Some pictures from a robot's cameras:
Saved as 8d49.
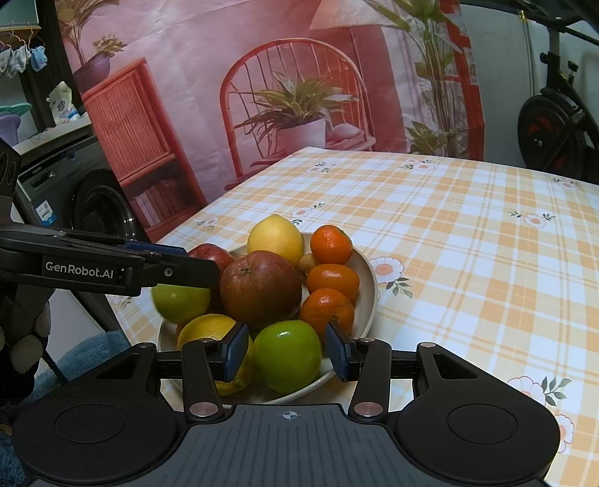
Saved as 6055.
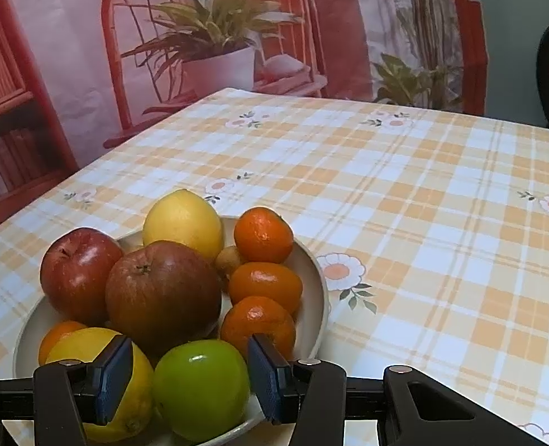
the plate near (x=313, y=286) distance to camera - 10 inches
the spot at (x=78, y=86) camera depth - 26 inches
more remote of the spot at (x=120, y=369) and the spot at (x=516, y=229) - the spot at (x=516, y=229)
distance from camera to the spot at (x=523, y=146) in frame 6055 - 15 inches
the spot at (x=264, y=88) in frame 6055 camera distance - 31 inches
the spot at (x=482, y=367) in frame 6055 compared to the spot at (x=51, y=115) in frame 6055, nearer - the spot at (x=482, y=367) in frame 6055
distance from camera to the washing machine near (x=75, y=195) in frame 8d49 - 31 inches
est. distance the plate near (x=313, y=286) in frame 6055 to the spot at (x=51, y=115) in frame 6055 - 25 inches
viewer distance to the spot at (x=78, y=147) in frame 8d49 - 33 inches
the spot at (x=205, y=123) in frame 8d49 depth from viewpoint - 25 inches
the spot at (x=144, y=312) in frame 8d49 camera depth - 12 inches
